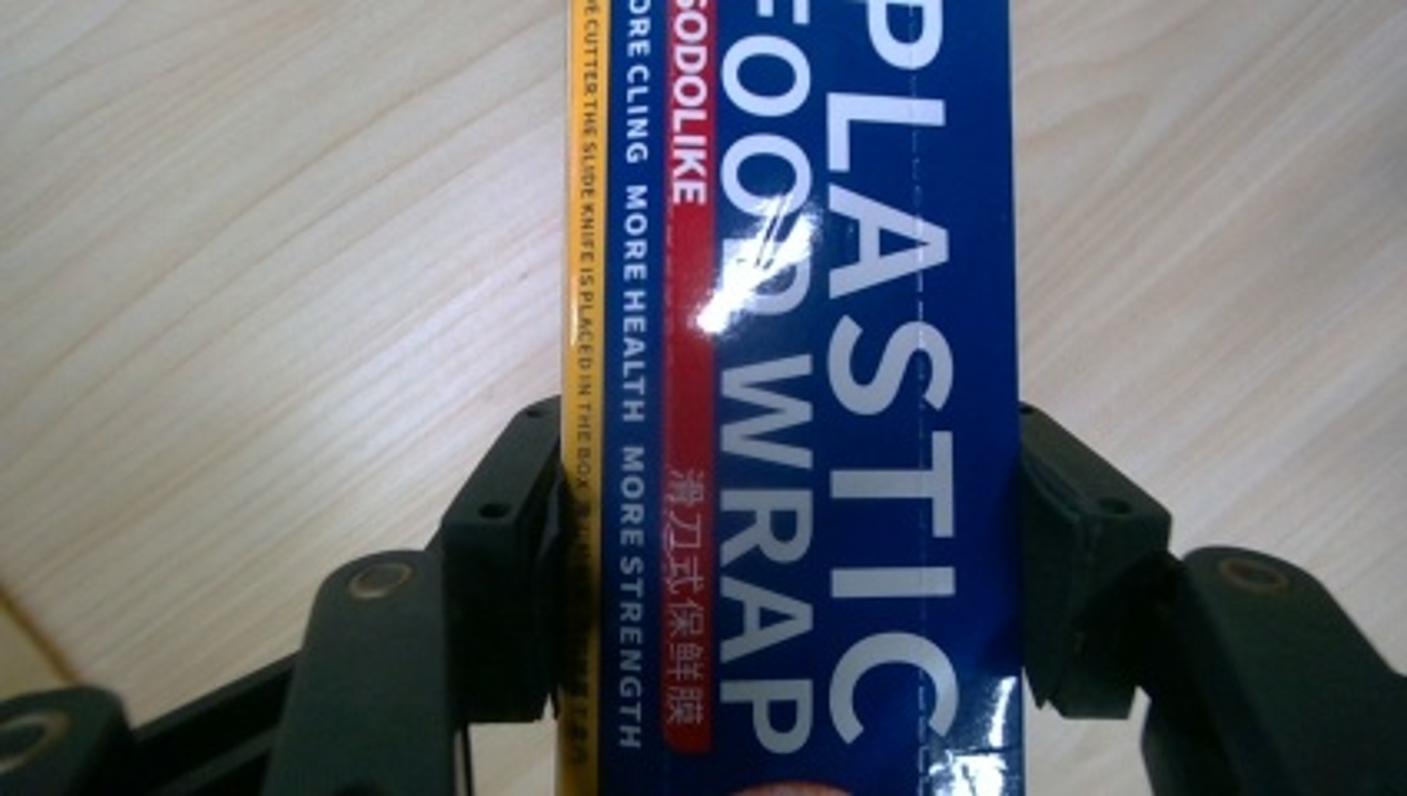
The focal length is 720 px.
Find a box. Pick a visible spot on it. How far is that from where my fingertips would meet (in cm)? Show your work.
Where the fingertips would meet: at (765, 446), depth ≈ 11.4 cm
Box: at (788, 389), depth ≈ 8.4 cm
Forward = object depth − fingertip depth = 8.4 − 11.4 = -3.0 cm
Right of the fingertips ≈ 0.0 cm
Down from the fingertips ≈ -0.8 cm
Total distance = √(forward² + right² + down²) = √((-3.0)² + 0.0² + (-0.8)²) = 3.1 cm
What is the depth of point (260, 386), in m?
0.206
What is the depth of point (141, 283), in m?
0.200
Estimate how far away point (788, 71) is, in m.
0.087
